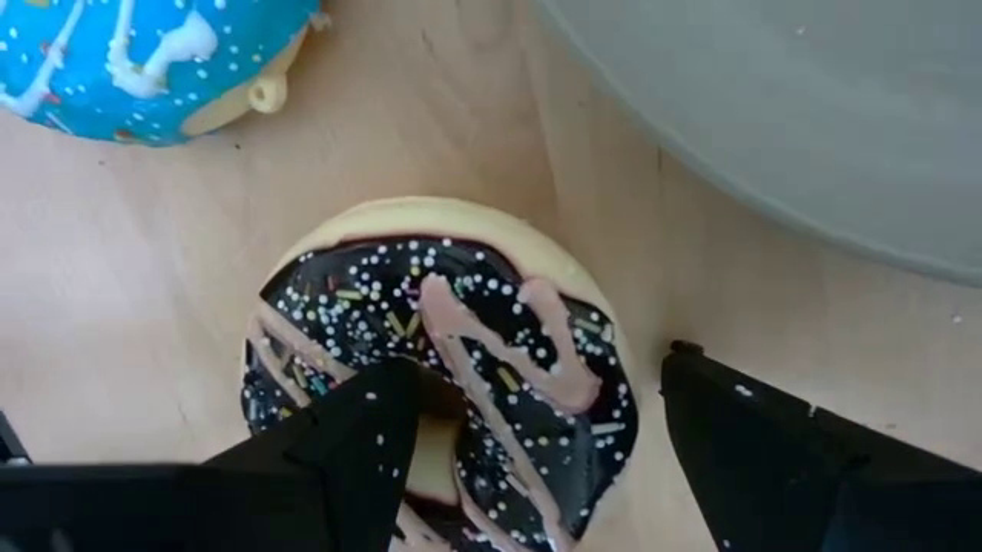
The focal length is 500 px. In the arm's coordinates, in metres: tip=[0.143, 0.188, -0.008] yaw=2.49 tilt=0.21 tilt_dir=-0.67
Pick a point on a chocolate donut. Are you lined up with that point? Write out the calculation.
Chocolate donut: pixel (438, 376)
Going straight down, the gripper lands at: (541, 363)
Gap right in the image ≈ -0.017 m
Gap up in the image ≈ 0.007 m (measured parallel to the ground, though from here the point appears below the landing spot)
Image right, in the arm's axes = (cos(yaw), sin(yaw)) = (cos(2.49), sin(2.49)) = (-0.795, 0.606)
Image up, in the arm's axes = (-sin(yaw), cos(yaw)) = (-0.606, -0.795)
Move = gap right × image right + gap up × image up = -0.017 × (-0.795, 0.606) + 0.007 × (-0.606, -0.795) = (0.009, -0.016) m
Target = tip + move = (0.143, 0.188) + (0.009, -0.016) = (0.152, 0.172) m
Length of the move = √(0.009² + (-0.016)²) = 0.018 m
Lined up (within 0.02 m)? 0.018 < 0.02, so yes
